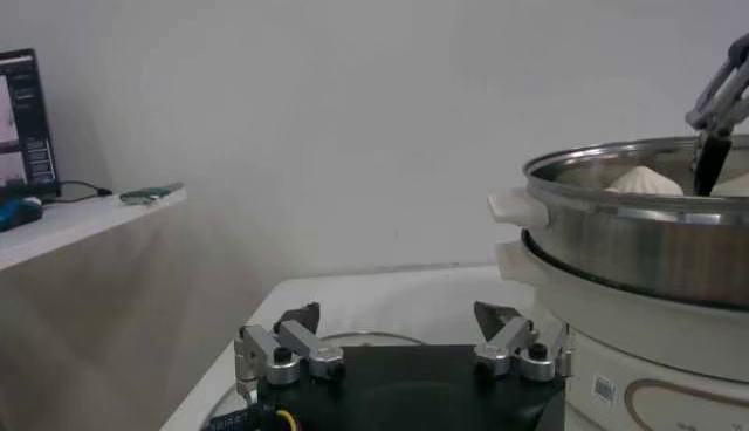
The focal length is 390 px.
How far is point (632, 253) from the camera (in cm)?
26.2
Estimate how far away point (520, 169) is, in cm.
65.3
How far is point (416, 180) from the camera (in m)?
0.68
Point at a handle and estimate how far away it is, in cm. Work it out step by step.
Pixel: (516, 209)
Edge pixels: (489, 207), (545, 207)
Apparent size = 545 − 489 = 56 px
Actual size ≈ 4.9 cm
Distance = focal length × actual size ÷ apparent size = 390 × 4.9 ÷ 56 = 34.1 cm
